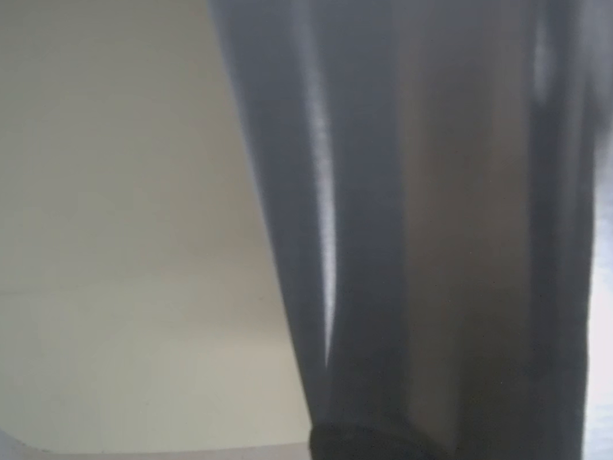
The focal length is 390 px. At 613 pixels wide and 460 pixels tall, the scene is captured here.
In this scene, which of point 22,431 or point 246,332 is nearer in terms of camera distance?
point 246,332

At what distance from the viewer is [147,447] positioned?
159 millimetres

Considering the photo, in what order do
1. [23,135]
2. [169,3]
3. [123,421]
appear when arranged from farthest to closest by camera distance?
[123,421] → [23,135] → [169,3]

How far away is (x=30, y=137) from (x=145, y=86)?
0.039 meters

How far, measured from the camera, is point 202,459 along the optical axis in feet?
0.509

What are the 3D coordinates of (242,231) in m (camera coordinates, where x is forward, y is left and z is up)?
(0.113, 0.017, -0.001)

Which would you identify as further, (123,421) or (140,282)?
(123,421)

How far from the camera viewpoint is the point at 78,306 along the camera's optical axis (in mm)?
139

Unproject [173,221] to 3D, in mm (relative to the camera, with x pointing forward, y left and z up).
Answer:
(118, 37, 2)

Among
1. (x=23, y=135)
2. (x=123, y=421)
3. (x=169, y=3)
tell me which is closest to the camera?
(x=169, y=3)

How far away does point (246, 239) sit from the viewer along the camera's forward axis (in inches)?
4.49

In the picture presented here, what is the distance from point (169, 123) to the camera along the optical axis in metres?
0.108

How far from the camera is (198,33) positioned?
0.323 feet

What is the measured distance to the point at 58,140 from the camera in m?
0.118

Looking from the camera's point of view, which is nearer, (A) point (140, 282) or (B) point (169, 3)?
(B) point (169, 3)

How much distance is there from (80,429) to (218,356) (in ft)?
0.249

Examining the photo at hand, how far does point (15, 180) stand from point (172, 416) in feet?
0.289

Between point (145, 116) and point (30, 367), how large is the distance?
0.107 meters

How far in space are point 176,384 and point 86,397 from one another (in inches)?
1.55

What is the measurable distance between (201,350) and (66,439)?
0.270 feet

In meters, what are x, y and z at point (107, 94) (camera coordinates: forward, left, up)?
(0.110, 0.049, 0.032)

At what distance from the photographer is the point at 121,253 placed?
0.417 ft

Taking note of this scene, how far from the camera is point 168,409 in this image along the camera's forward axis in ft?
0.486
